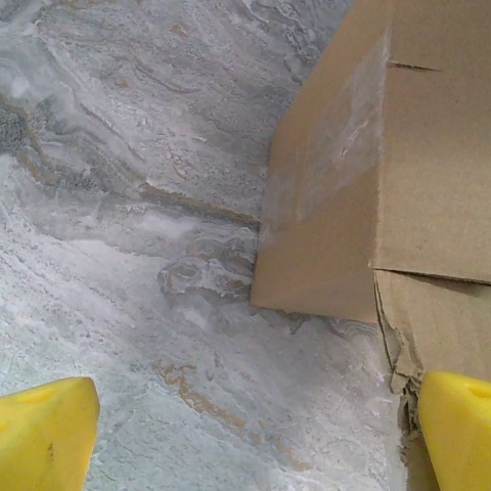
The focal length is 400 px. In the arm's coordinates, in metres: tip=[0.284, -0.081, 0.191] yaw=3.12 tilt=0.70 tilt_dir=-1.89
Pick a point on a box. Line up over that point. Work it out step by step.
Box: pixel (421, 168)
Where the gripper would land: (191, 356)
Offset right in the picture ≈ 0.051 m
Offset up in the picture ≈ 0.062 m
Picture right, in the arm's axes = (cos(yaw), sin(yaw)) = (cos(3.12), sin(3.12)) = (-1.000, 0.022)
Picture up, in the arm's axes = (-sin(yaw), cos(yaw)) = (-0.022, -1.000)
Move = offset right × picture right + offset up × picture up = 0.051 × (-1.000, 0.022) + 0.062 × (-0.022, -1.000) = (-0.052, -0.061) m
New position = tip + move = (0.284, -0.081) + (-0.052, -0.061) = (0.232, -0.142) m
Distance to move = √((-0.052)² + (-0.061)²) = 0.080 m
Lined up already (within 0.02 m)? 0.080 ≥ 0.02, so no
